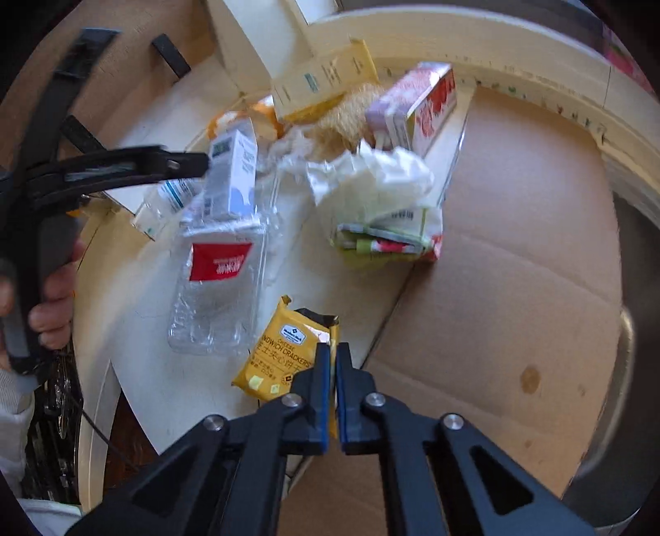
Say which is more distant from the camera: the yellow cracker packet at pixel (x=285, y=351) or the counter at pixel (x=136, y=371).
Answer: The counter
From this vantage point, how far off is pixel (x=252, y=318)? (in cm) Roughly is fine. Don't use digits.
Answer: Eighteen centimetres
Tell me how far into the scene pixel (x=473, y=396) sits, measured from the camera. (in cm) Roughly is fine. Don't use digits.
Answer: Eleven centimetres
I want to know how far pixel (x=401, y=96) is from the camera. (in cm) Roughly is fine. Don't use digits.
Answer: Sixteen centimetres
